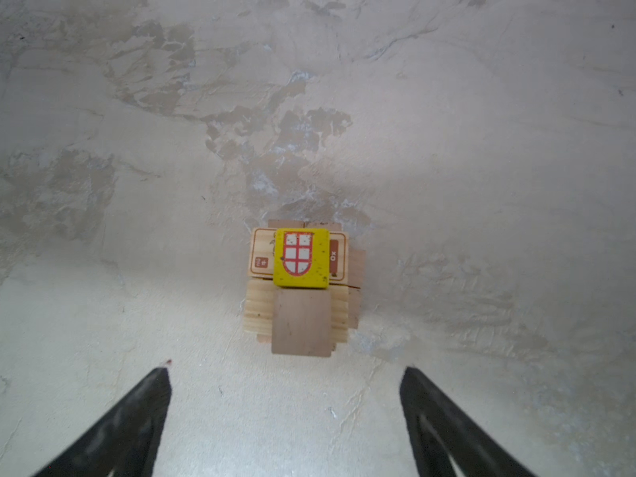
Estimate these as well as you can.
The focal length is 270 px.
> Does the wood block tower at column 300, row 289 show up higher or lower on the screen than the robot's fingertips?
higher
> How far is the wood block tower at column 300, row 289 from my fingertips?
2.1 in
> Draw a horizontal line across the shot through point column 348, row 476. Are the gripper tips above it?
yes
